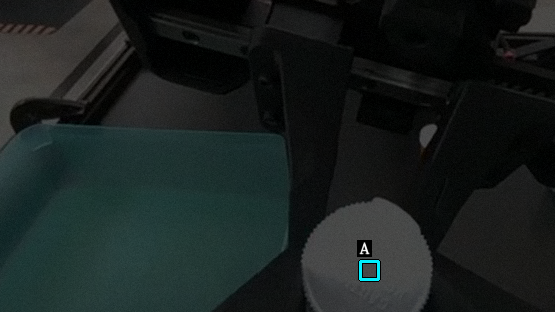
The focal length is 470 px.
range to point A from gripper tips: 18 millimetres
